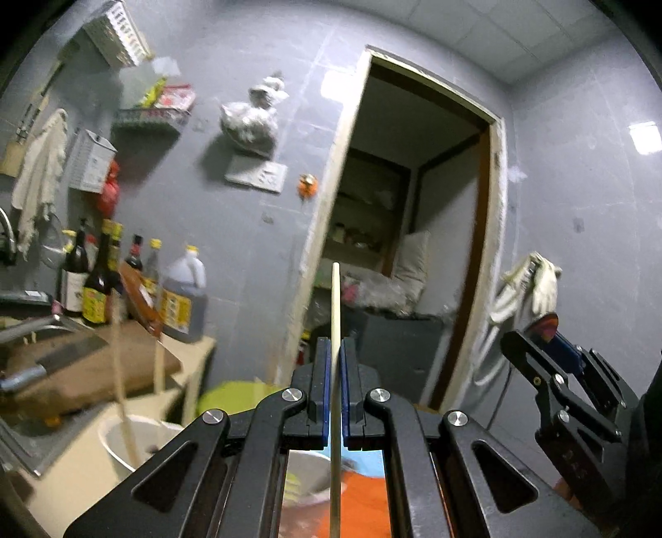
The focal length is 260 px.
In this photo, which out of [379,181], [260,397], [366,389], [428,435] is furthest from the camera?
[379,181]

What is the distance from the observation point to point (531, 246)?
795 millimetres

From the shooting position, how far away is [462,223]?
1.327 m

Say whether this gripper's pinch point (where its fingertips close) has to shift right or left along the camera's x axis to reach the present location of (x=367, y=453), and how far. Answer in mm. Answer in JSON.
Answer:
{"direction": "right", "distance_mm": 54}

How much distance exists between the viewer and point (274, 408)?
7.0 centimetres

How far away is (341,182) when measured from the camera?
205.7cm

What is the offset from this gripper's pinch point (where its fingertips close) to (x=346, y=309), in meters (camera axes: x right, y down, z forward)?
(0.080, 0.132, 1.278)

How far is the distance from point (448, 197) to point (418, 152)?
0.595 meters

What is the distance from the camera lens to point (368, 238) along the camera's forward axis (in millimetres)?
2129

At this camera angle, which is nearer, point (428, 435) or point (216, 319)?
point (428, 435)

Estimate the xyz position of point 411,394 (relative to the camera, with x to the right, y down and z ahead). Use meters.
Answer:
(0.441, 0.642, 1.270)

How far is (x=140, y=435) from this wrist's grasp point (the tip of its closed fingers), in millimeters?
184

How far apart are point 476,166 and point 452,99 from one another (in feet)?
1.648

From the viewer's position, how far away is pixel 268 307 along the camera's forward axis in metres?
0.718

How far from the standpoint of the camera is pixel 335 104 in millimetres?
716

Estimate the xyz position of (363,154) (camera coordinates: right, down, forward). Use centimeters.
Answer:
(27.7, -111.0, 204.9)

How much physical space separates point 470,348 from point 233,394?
0.890m

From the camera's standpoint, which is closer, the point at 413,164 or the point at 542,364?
the point at 542,364

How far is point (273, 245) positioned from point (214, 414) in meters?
0.672

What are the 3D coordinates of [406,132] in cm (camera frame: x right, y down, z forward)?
(55.8, -109.9, 161.0)

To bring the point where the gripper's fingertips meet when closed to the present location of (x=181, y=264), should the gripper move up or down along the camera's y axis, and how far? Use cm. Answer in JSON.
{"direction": "up", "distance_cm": 7.4}

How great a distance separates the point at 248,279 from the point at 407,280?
128.4 centimetres

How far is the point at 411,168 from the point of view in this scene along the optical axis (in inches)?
81.08

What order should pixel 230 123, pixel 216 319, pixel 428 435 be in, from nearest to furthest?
pixel 428 435 < pixel 230 123 < pixel 216 319

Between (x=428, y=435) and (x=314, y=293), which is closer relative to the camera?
(x=428, y=435)

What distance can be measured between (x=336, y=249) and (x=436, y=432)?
2.057 metres

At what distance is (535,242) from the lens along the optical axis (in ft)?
2.555
